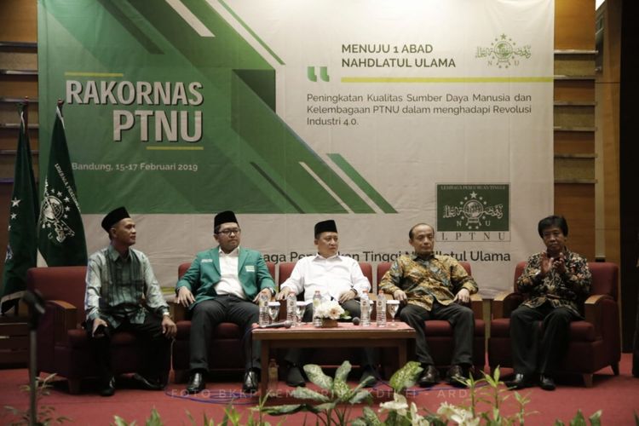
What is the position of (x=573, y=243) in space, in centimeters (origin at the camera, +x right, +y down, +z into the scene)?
(209, 25, 585)

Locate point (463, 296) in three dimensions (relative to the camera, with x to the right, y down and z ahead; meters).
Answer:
(0.95, 0.55, 4.70)

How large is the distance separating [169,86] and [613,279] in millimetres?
3596

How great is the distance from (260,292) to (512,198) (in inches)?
92.0

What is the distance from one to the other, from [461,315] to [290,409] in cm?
280

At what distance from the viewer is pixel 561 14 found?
5.84 m

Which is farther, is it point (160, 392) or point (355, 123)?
point (355, 123)

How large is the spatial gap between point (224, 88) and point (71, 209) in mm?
1506

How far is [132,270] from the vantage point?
459 cm

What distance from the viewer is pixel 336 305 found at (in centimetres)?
388

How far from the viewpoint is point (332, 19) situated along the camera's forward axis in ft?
18.8

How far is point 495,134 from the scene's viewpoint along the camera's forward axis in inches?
227

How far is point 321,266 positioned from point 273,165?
1.07 meters

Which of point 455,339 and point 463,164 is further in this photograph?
point 463,164

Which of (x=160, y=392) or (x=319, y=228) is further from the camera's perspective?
(x=319, y=228)

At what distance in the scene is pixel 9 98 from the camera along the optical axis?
220 inches

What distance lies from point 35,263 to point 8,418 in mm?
1986

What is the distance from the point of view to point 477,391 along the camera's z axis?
160 inches

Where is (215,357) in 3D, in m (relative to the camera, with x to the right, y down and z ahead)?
(-0.67, 0.93, 4.59)

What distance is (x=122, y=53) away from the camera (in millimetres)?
5598

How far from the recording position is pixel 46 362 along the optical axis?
455 centimetres
